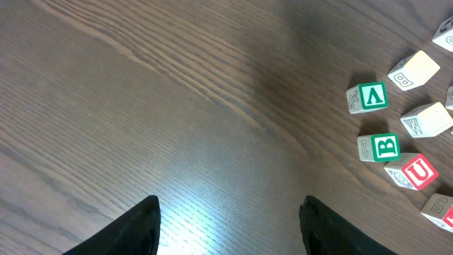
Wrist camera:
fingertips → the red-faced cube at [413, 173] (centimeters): 25.7
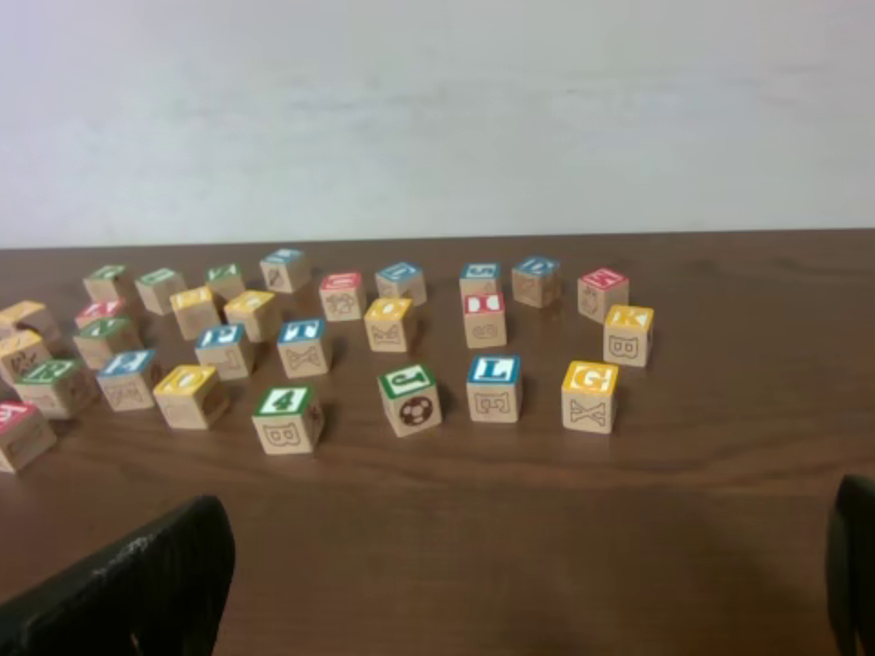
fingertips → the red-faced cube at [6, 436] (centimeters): 40.1
